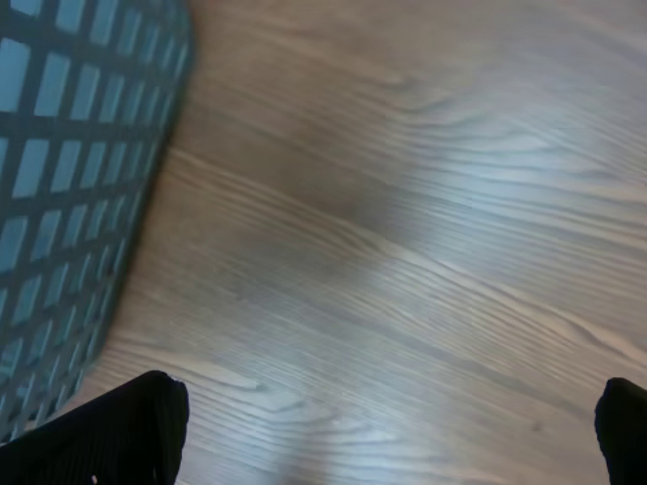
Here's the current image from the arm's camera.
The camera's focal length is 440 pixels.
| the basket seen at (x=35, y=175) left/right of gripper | left |
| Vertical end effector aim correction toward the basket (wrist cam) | up |
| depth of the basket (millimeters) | 190 |
